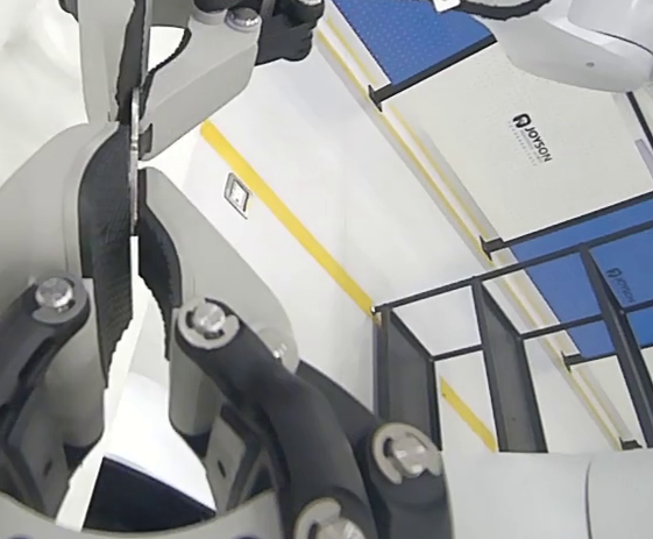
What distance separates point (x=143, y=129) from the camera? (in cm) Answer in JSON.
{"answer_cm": 13}
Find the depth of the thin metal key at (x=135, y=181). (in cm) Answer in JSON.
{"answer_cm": 12}
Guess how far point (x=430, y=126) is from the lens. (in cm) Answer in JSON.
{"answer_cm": 417}
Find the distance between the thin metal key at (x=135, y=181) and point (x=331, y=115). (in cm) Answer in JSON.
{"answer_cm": 333}
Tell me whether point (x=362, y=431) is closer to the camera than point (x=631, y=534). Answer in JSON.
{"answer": true}
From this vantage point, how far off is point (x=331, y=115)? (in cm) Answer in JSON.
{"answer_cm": 333}
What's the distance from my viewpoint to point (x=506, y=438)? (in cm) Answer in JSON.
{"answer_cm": 216}
